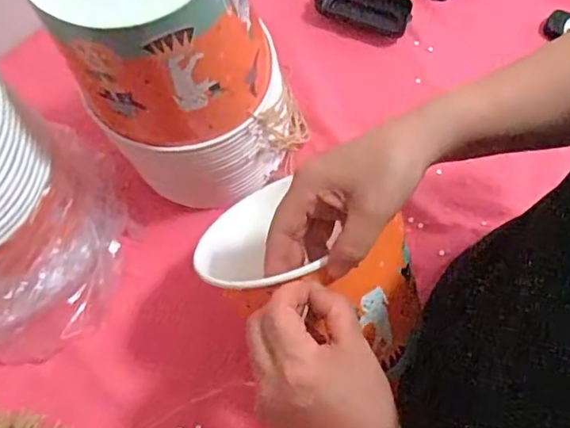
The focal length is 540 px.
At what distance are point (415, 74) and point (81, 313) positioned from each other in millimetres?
423

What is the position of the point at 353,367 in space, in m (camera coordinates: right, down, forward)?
(0.041, 0.089, 0.317)

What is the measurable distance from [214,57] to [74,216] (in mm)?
224

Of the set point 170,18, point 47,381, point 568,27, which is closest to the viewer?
point 170,18

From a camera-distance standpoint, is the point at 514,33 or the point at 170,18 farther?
the point at 514,33

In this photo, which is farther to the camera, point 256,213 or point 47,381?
point 47,381

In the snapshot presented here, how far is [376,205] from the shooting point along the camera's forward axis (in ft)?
1.053

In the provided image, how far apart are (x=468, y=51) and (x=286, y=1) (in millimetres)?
222

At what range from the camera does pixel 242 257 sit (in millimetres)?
453

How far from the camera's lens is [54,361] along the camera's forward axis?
0.530 metres

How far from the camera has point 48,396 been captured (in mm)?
521

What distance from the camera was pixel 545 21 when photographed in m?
0.610

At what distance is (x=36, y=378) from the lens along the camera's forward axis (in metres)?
0.529

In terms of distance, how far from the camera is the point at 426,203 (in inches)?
21.82

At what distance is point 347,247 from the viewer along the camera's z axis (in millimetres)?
331

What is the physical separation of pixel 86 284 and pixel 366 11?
41.7 centimetres

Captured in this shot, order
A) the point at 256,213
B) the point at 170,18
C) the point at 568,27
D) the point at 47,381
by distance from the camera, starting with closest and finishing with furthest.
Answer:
the point at 170,18, the point at 256,213, the point at 47,381, the point at 568,27

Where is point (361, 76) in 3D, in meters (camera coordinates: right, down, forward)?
(0.089, -0.158, 0.609)

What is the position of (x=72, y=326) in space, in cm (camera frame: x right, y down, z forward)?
(-18.7, 10.0, 52.1)

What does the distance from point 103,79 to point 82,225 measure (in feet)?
0.601

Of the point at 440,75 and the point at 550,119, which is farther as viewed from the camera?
the point at 440,75

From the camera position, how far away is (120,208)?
0.556 m

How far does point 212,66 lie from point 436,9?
14.30 inches
